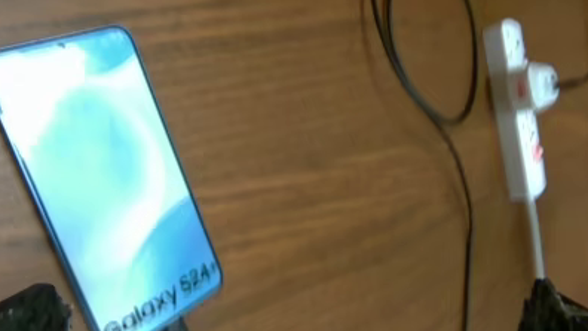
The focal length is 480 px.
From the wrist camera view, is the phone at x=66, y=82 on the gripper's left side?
Yes.
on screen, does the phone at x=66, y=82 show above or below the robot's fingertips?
Above.
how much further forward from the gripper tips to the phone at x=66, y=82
About 152 mm.
